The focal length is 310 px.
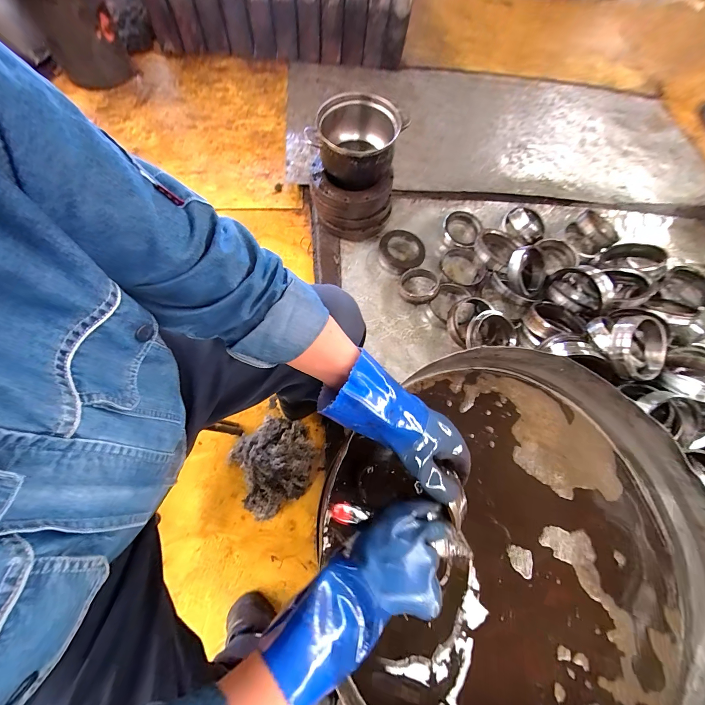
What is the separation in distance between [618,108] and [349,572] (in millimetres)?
1778

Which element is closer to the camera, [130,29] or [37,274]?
[37,274]

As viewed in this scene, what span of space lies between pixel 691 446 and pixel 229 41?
6.654 feet

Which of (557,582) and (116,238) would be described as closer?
(116,238)

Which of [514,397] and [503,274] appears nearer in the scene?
[514,397]

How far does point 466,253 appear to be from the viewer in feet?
3.220

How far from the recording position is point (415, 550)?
31.2 centimetres

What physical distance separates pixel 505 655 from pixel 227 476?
1.981 feet

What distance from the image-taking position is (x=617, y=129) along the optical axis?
115.6 centimetres

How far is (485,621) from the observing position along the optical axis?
42.1 cm

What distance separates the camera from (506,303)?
0.916 meters

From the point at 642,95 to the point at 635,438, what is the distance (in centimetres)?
149.8

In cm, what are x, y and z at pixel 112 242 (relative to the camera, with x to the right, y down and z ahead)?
(-16.1, -7.4, 20.9)

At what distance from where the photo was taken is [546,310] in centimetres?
88.5

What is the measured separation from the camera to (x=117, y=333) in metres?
0.227

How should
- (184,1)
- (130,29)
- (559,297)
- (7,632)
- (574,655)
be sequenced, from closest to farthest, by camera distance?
(7,632) < (574,655) < (559,297) < (184,1) < (130,29)

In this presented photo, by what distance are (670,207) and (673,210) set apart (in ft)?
0.082

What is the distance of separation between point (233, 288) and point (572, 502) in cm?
58.4

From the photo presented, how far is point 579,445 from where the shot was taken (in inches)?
20.77

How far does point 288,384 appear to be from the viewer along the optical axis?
18.03 inches

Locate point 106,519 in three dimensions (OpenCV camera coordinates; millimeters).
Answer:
(-175, 119, 220)

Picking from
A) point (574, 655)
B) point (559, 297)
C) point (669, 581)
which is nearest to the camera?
point (574, 655)

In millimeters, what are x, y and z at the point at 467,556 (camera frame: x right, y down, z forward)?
(144, 254, 388)
